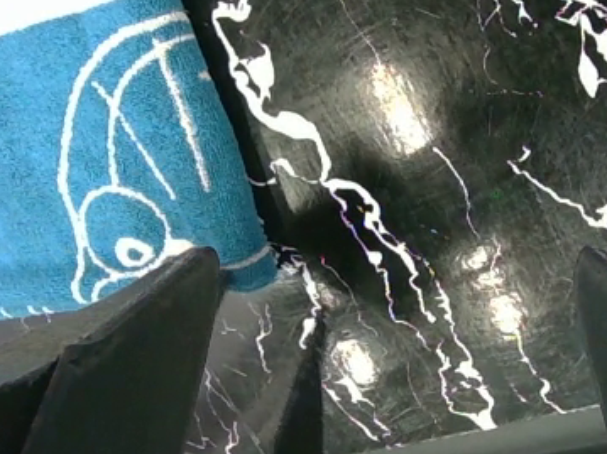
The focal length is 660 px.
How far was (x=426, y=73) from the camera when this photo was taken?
25.8cm

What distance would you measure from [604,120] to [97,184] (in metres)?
0.231

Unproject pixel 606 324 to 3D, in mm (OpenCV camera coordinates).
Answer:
(59, 19, 124)

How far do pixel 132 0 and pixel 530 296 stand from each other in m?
0.208

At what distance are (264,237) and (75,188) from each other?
0.096 metres

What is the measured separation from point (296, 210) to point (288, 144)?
0.032 meters

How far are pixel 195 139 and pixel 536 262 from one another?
0.512 ft

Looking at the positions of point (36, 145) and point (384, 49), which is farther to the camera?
point (36, 145)

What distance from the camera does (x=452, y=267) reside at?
0.952 ft

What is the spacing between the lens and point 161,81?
0.940ft

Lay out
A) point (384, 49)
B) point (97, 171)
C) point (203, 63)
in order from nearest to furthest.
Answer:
point (384, 49) < point (203, 63) < point (97, 171)

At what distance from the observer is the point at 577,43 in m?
0.227

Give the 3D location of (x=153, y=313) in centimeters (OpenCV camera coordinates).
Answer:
(-2.5, 1.4, 11.8)

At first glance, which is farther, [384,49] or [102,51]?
[102,51]

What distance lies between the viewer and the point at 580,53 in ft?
0.750

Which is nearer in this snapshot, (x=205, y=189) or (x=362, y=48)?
(x=362, y=48)

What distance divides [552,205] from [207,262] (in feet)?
0.534

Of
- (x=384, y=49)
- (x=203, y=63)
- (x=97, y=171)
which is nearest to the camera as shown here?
(x=384, y=49)

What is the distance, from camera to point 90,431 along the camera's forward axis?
0.318 feet

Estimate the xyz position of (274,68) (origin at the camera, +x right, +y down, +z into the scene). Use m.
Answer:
(-0.012, -0.069, 0.288)

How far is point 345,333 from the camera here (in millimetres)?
332

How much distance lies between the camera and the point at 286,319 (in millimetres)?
345

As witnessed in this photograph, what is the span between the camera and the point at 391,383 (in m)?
0.333
